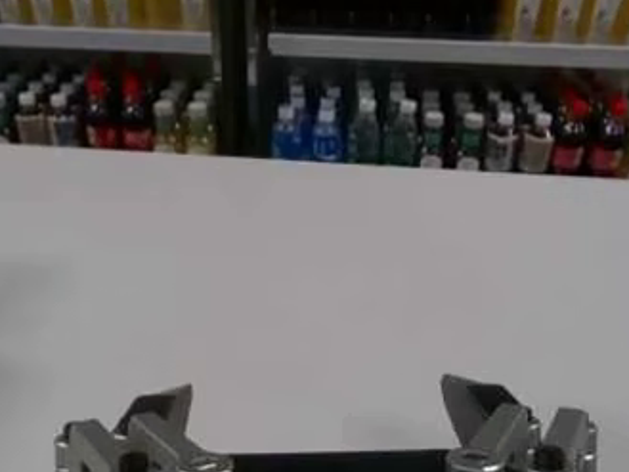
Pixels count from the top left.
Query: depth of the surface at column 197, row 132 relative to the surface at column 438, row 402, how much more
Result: Roughly 986 millimetres farther from the camera.
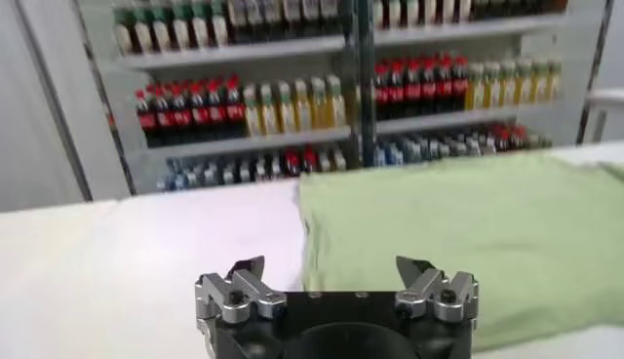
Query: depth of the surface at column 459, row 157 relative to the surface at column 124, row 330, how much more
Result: Roughly 1118 millimetres farther from the camera.
